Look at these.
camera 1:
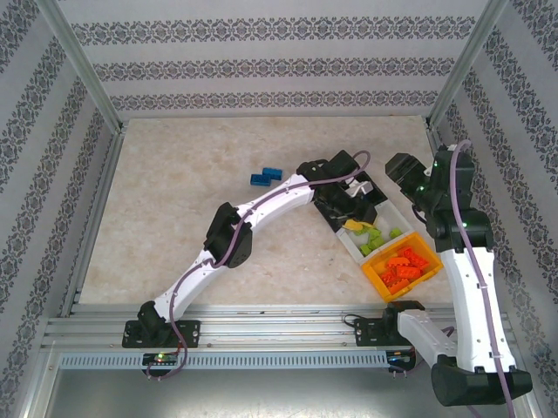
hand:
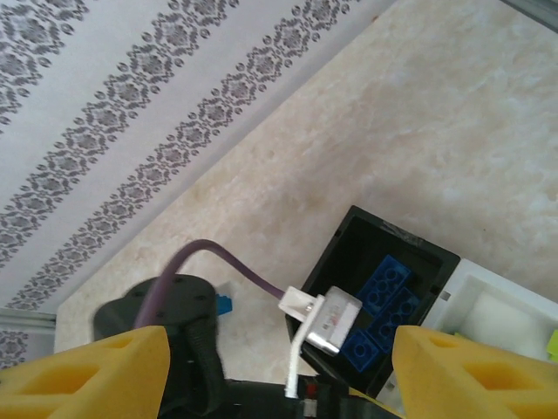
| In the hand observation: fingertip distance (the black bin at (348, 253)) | 306 mm |
